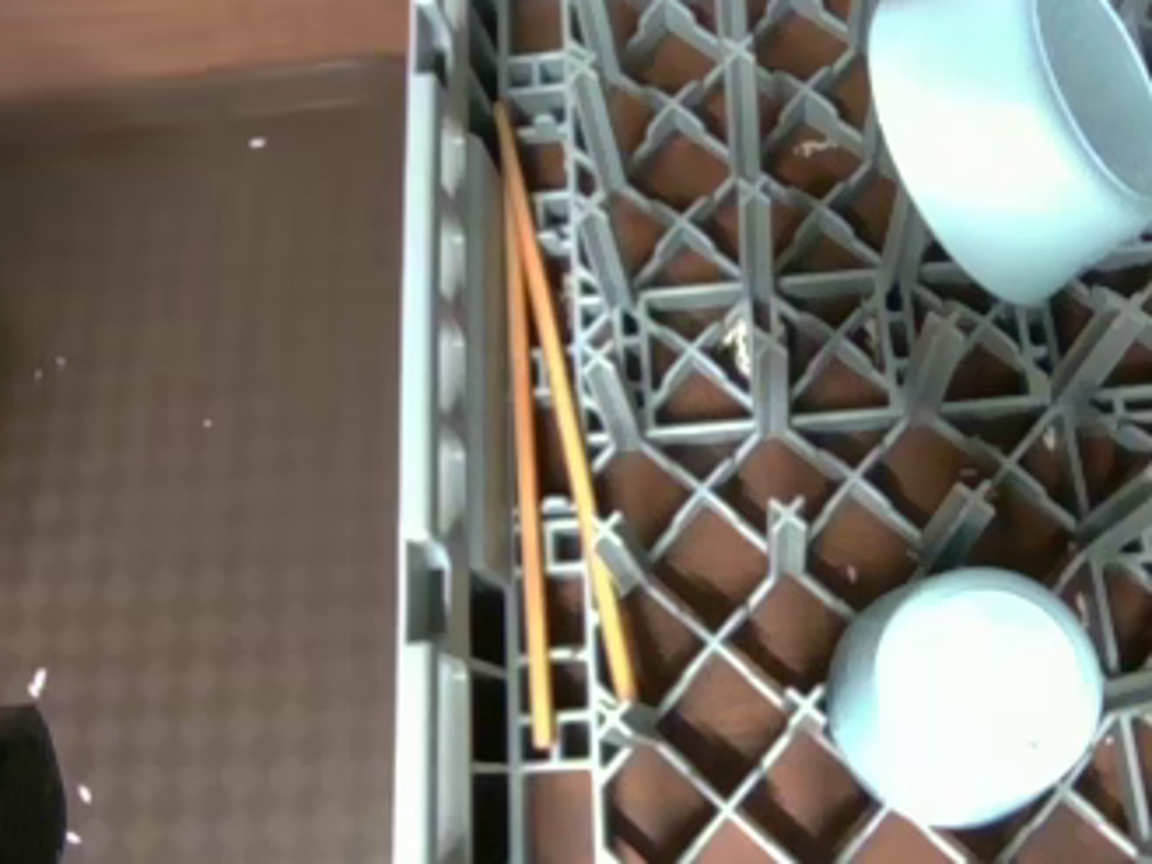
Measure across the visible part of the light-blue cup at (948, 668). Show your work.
True size ≈ 5.9 cm
Edge pixels: (905, 590), (1024, 804)
Size in the image = √((1024 − 905)² + (804 − 590)²) = 245 px
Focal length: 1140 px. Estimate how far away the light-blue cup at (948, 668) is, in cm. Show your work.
Distance from the camera = focal length × true size ÷ size in the image = 1140 × 5.9 ÷ 245 = 27.5 cm
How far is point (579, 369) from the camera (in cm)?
43.1
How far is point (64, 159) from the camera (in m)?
0.503
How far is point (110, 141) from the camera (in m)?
0.503
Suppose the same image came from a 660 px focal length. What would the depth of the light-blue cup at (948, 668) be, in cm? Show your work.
Distance from the camera = focal length × true size ÷ size in the image = 660 × 5.9 ÷ 245 = 15.9 cm
